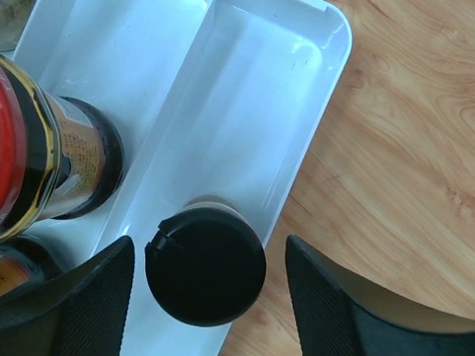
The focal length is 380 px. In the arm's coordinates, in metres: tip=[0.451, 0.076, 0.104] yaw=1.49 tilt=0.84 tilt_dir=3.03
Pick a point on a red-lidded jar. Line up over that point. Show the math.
Red-lidded jar: pixel (1, 155)
Going straight down, the gripper lands at: (210, 247)
Offset right in the image ~ -0.052 m
Offset up in the image ~ 0.031 m
Image right, in the arm's axes = (cos(yaw), sin(yaw)) = (cos(1.49), sin(1.49)) = (0.081, 0.997)
Image up, in the arm's axes = (-sin(yaw), cos(yaw)) = (-0.997, 0.081)
Move = offset right * image right + offset up * image up = -0.052 * (0.081, 0.997) + 0.031 * (-0.997, 0.081) = (-0.035, -0.049) m
Target = tip + move = (0.451, 0.076) + (-0.035, -0.049) = (0.416, 0.027) m
Length of the move = sqrt((-0.035)**2 + (-0.049)**2) = 0.060 m
Already lined up (within 0.02 m)? 0.060 >= 0.02, so no
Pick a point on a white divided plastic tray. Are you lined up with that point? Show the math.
White divided plastic tray: pixel (211, 61)
Going straight down, the gripper lands at: (210, 247)
Offset right in the image ~ 0.003 m
Offset up in the image ~ 0.098 m
Image right, in the arm's axes = (cos(yaw), sin(yaw)) = (cos(1.49), sin(1.49)) = (0.081, 0.997)
Image up, in the arm's axes = (-sin(yaw), cos(yaw)) = (-0.997, 0.081)
Move = offset right * image right + offset up * image up = 0.003 * (0.081, 0.997) + 0.098 * (-0.997, 0.081) = (-0.097, 0.011) m
Target = tip + move = (0.451, 0.076) + (-0.097, 0.011) = (0.354, 0.087) m
Length of the move = sqrt((-0.097)**2 + 0.011**2) = 0.098 m
Lined up (within 0.02 m)? 0.098 >= 0.02, so no
